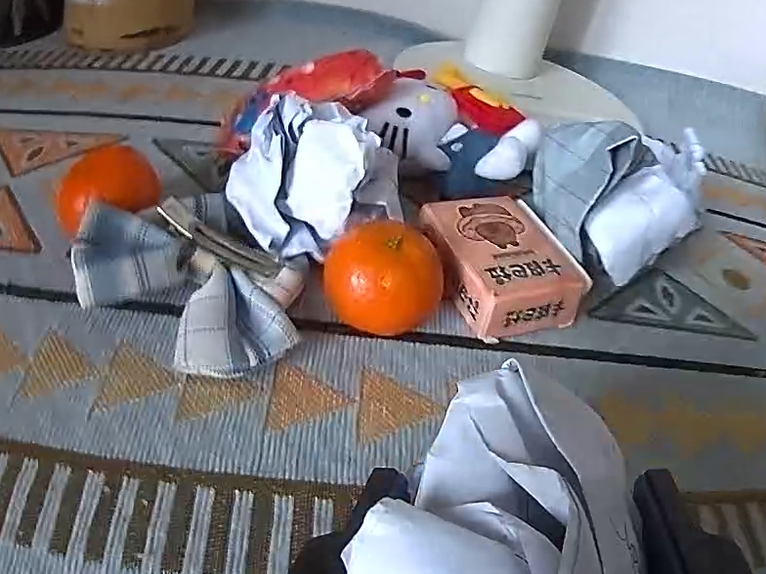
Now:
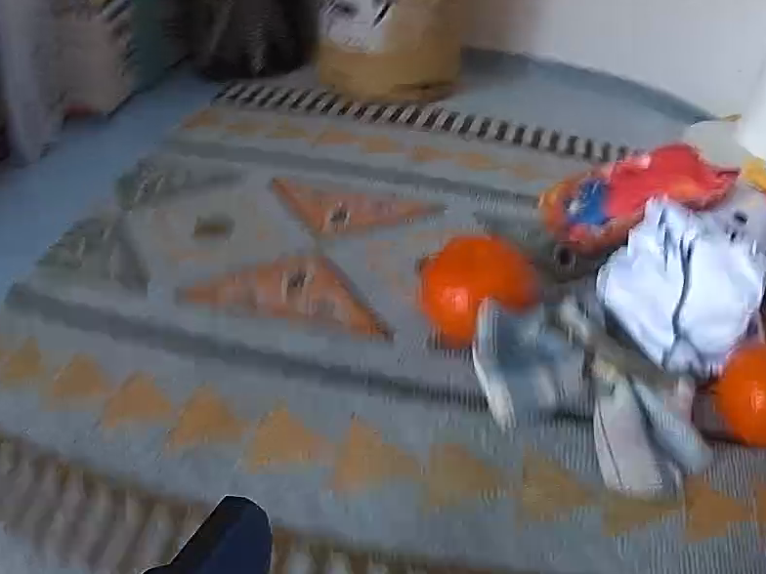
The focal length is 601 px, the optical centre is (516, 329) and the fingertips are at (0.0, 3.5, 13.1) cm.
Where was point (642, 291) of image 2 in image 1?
[253, 180]
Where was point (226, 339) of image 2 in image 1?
out of view
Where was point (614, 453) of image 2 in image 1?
[187, 337]
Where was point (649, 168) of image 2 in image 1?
[310, 73]
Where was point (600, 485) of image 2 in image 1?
[175, 370]
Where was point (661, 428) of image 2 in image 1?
[250, 313]
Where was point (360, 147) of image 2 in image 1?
[76, 93]
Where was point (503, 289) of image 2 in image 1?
[120, 191]
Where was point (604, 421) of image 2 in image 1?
[189, 308]
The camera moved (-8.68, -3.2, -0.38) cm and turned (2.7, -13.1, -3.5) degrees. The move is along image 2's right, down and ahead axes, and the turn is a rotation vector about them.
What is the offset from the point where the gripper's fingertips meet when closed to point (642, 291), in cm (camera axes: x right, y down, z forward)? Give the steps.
In image 1: (253, 180)
Lens distortion: too large to triangulate
Estimated depth ≈ 20.8 cm
Right of the camera = (x - centre x) * depth / focal length = (642 - 516) * 20.8 / 601 = 4.4 cm
Down from the camera = (y - centre y) * depth / focal length = (291 - 329) * 20.8 / 601 = -1.3 cm
Offset = (right, down, depth) - fingertips = (4.4, -1.3, 20.8) - (0.0, 3.5, 13.1) = (4.4, -4.8, 7.7) cm
Between the fingers? no
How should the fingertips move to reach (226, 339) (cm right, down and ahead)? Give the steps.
In image 1: out of view, so can't triangulate
Estimated depth ≈ 19.1 cm
Right of the camera ≈ -10.1 cm
Down from the camera ≈ 0.3 cm
Offset = (right, down, depth) - fingertips = (-10.1, 0.3, 19.1) - (0.0, 3.5, 13.1) = (-10.1, -3.2, 6.0) cm
Between the fingers? no
